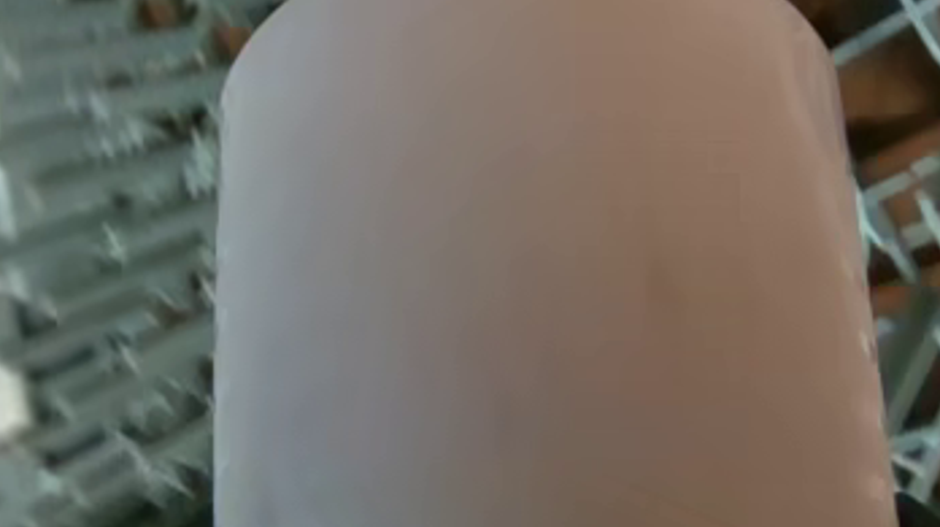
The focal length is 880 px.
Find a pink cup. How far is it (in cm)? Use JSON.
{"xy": [552, 312], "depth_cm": 6.8}
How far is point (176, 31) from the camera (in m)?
0.38
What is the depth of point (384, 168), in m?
0.07
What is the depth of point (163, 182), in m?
0.42
